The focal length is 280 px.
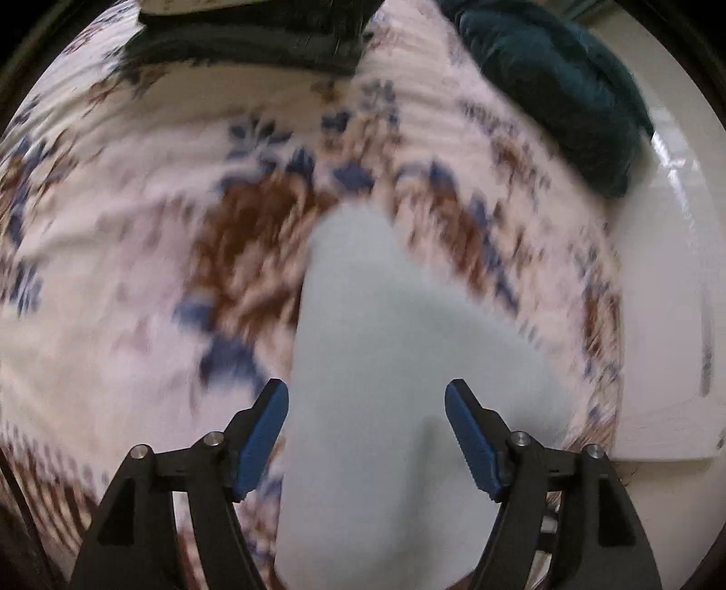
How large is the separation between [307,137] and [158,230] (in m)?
0.165

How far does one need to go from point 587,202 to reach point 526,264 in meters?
0.391

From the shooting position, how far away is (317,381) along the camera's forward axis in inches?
7.63

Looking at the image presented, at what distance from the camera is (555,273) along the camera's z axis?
0.337 meters

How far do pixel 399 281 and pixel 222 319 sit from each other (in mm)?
147

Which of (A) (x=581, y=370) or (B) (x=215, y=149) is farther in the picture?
(A) (x=581, y=370)

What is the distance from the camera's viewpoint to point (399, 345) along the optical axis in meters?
0.217

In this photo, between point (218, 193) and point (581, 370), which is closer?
point (218, 193)

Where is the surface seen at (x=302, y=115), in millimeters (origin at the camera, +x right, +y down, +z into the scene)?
(-66, -197, 231)

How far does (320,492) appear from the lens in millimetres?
171

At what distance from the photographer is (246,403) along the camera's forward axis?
0.579 ft

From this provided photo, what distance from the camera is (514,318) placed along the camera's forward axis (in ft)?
0.938

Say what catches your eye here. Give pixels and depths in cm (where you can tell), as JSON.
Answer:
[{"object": "pale blue pants", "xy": [385, 363], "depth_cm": 21.0}, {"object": "flowered bedspread", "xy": [112, 254]}, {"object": "dark teal cushion", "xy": [557, 90]}]

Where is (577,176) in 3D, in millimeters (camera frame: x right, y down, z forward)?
(521, -316, 471)

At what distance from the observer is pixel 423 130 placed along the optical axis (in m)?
0.289

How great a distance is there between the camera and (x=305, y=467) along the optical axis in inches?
6.86

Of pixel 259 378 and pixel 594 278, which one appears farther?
pixel 594 278

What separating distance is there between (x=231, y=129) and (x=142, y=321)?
0.188 meters
